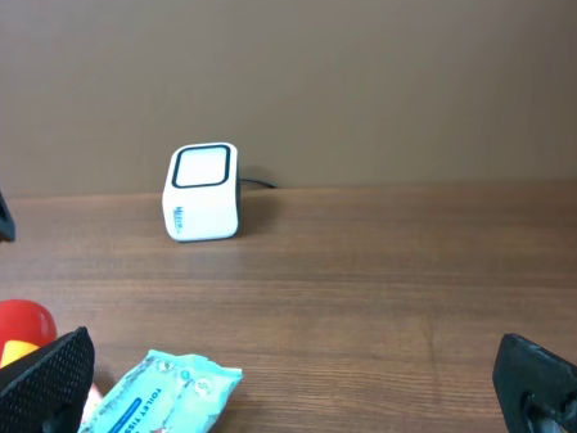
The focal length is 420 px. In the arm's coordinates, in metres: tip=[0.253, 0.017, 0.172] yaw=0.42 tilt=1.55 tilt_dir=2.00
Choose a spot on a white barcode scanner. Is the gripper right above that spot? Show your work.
White barcode scanner: at (202, 189)
Where the gripper would land: below the picture
Gap right in the picture ≈ -0.125 m
Gap up in the picture ≈ 0.392 m
Picture right, in the arm's axes = (cos(yaw), sin(yaw)) = (cos(0.42), sin(0.42)) = (0.913, 0.408)
Picture up, in the arm's axes = (-sin(yaw), cos(yaw)) = (-0.408, 0.913)
Move = gap right × picture right + gap up × picture up = -0.125 × (0.913, 0.408) + 0.392 × (-0.408, 0.913) = (-0.274, 0.307) m
Target = tip + move = (0.253, 0.017) + (-0.274, 0.307) = (-0.021, 0.324) m
Length of the move = √((-0.274)² + 0.307²) = 0.411 m
Lined up (within 0.02 m)? 0.411 ≥ 0.02, so no
